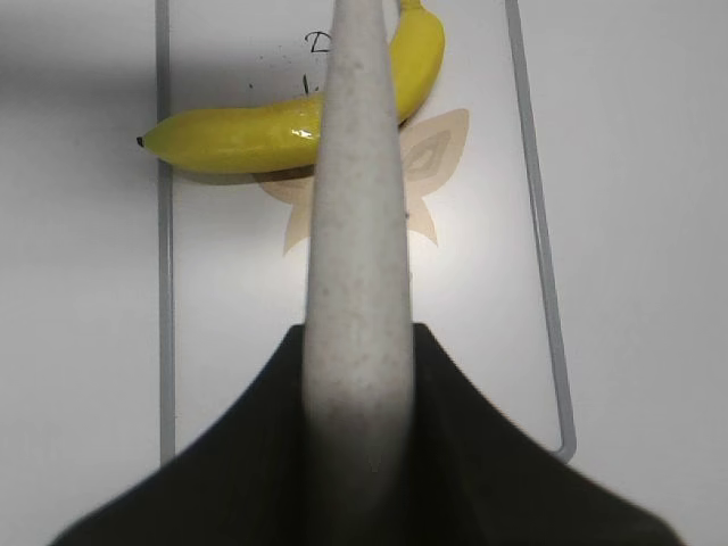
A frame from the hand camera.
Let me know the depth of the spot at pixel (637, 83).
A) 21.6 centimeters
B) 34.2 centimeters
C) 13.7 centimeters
B
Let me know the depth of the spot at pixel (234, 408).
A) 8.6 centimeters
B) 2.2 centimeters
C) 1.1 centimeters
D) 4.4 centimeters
A
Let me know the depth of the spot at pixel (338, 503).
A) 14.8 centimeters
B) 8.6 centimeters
B
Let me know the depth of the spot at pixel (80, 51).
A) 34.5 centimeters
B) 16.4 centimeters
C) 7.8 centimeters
A
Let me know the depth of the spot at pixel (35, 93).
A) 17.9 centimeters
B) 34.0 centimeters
B
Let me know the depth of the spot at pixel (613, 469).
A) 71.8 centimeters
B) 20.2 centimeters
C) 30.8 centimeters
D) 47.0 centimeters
C
